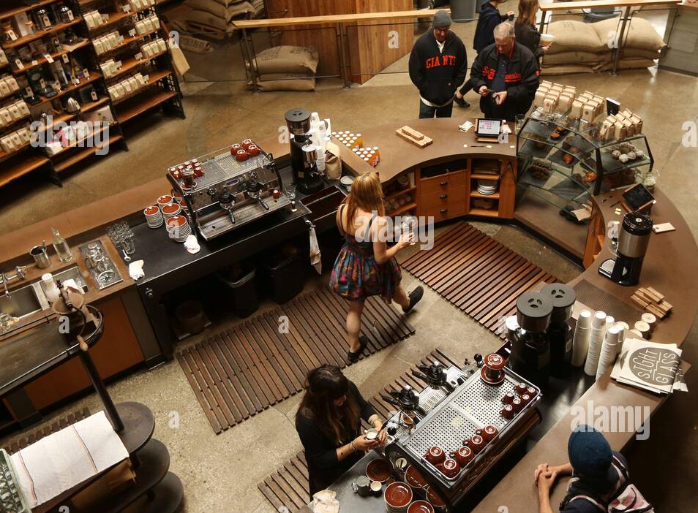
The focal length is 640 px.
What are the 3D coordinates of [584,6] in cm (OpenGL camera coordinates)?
(338, 358, -900)

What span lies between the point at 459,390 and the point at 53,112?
6.52 m

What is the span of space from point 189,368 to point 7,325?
1.48m

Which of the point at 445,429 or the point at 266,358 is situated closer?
the point at 445,429

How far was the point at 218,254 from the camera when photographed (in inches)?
220

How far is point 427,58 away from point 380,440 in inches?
181

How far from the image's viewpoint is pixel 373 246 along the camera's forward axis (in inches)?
202

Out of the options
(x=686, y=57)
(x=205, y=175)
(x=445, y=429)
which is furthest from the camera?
(x=686, y=57)

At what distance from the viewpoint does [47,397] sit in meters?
5.47

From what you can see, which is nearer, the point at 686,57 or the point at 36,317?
the point at 36,317

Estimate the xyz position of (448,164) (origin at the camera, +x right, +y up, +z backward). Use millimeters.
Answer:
(1062, 979, -6736)

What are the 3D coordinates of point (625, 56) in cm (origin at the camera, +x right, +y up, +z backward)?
(416, 301, -939)

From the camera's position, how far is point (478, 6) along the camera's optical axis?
11.3 m

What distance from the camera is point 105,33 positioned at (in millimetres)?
8460

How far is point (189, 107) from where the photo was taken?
31.7 ft

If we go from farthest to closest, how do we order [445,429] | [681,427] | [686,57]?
[686,57], [681,427], [445,429]

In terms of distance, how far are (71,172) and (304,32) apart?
3957mm

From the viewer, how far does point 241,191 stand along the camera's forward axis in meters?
5.77

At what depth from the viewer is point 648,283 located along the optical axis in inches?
185

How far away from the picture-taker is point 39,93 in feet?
25.6

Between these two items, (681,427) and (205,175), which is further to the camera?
(205,175)

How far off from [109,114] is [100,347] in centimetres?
410

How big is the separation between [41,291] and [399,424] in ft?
10.3
